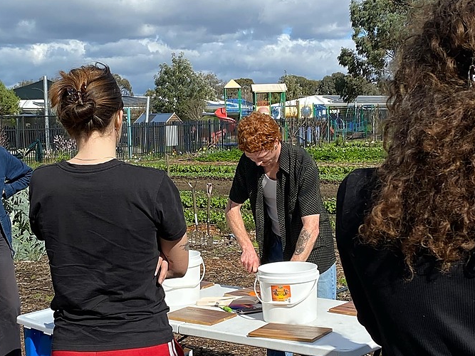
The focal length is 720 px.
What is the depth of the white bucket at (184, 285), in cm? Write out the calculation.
Edges: (203, 262), (168, 307)
Physical size ≈ 32.7 cm
Size in pixels = √((203 - 168)² + (307 - 262)²) = 57 px
Depth = focal length × physical size / size in pixels = 720 × 32.7 / 57 = 413.1 cm
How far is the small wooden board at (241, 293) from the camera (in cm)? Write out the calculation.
Edges: (224, 294), (255, 294)
Physical size ≈ 19.6 cm
Size in pixels = 255 - 224 = 31 px
Depth = focal length × physical size / size in pixels = 720 × 19.6 / 31 = 455.2 cm
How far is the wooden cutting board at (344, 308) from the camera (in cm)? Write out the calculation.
Edges: (328, 309), (356, 312)
Physical size ≈ 15.1 cm
Size in pixels = √((356 - 328)² + (312 - 309)²) = 28 px
Depth = focal length × physical size / size in pixels = 720 × 15.1 / 28 = 388.3 cm
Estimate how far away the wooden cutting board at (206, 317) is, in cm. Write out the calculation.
Edges: (172, 311), (230, 318)
Physical size ≈ 31.9 cm
Size in pixels = √((230 - 172)² + (318 - 311)²) = 58 px
Depth = focal length × physical size / size in pixels = 720 × 31.9 / 58 = 396.0 cm
